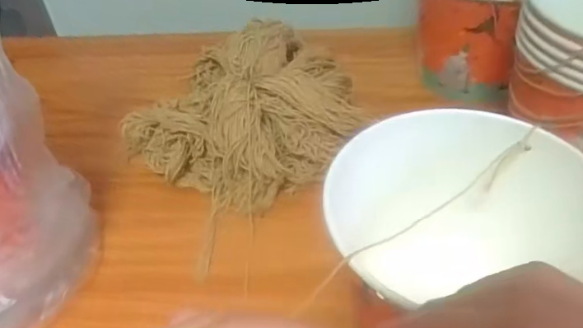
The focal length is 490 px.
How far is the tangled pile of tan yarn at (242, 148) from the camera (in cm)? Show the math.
Opposite edges: (277, 20), (201, 277)
Physical span ~ 26.3 cm
Span in pixels = sqrt((277 - 201)**2 + (277 - 20)**2) = 268 px
Distance = focal length * physical span / span in pixels = 490 * 26.3 / 268 = 48.1 cm
